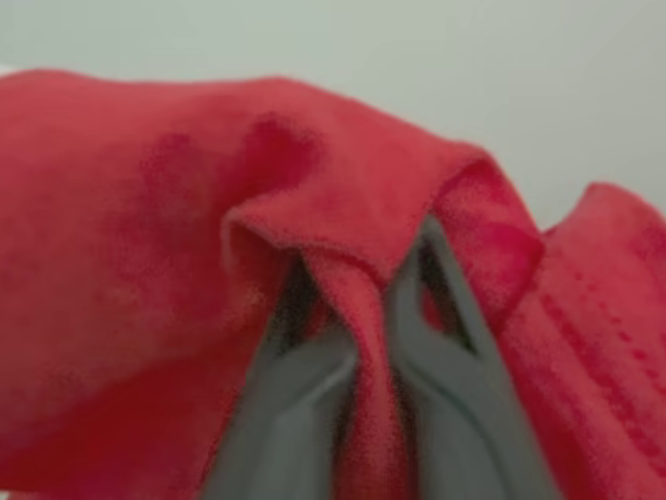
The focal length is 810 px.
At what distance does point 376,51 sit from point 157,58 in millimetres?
186

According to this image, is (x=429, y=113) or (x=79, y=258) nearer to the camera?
(x=79, y=258)

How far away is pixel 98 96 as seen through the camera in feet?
0.33

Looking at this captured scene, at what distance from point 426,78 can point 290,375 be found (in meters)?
0.64

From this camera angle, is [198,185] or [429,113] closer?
[198,185]

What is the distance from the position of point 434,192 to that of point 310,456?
3.8 cm

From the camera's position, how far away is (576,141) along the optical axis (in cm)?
81.5

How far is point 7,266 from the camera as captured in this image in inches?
3.86

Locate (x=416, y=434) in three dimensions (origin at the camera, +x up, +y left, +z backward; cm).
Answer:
(-1.7, -0.8, -7.7)

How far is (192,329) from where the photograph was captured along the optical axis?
0.10 m

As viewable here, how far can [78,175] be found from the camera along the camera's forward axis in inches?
3.72

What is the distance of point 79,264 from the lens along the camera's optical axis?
96 millimetres

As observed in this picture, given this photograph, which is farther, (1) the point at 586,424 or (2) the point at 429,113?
(2) the point at 429,113

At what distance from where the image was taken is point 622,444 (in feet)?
0.29

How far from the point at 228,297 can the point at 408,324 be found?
24mm

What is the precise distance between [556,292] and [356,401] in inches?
1.30

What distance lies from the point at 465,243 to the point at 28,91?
0.202 ft

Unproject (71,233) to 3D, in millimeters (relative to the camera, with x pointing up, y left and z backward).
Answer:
(2, 31, -95)

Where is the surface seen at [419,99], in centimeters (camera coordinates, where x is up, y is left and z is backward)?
(13.3, -7.7, -69.4)

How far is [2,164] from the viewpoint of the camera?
9.8 centimetres

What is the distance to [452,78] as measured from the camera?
0.70 metres
